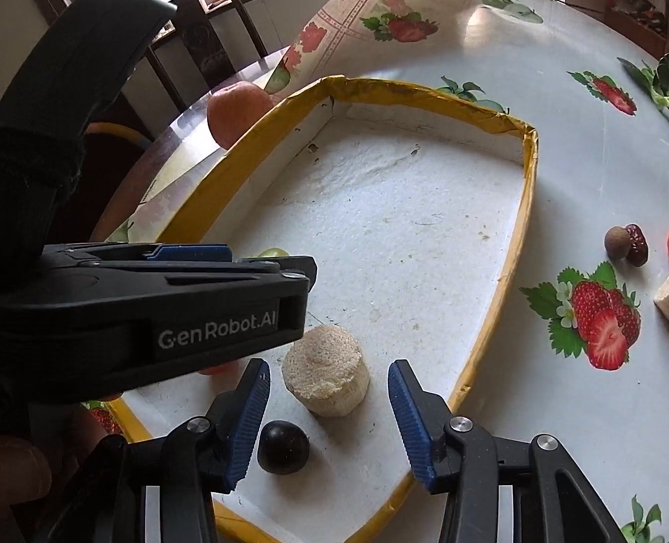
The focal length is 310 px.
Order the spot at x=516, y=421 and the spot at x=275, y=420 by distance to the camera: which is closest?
the spot at x=516, y=421
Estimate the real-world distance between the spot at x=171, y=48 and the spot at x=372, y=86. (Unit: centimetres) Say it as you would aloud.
one hundred one centimetres
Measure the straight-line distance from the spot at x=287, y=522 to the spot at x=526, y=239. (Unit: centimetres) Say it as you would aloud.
twenty-one centimetres
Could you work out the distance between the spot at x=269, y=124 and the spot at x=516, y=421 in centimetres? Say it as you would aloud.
twenty-five centimetres
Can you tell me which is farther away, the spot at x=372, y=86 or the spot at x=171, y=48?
the spot at x=171, y=48
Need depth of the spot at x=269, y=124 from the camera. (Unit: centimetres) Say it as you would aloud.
twenty-one centimetres
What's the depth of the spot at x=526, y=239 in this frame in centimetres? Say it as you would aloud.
seventeen centimetres
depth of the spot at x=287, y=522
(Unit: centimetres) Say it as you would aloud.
eleven centimetres
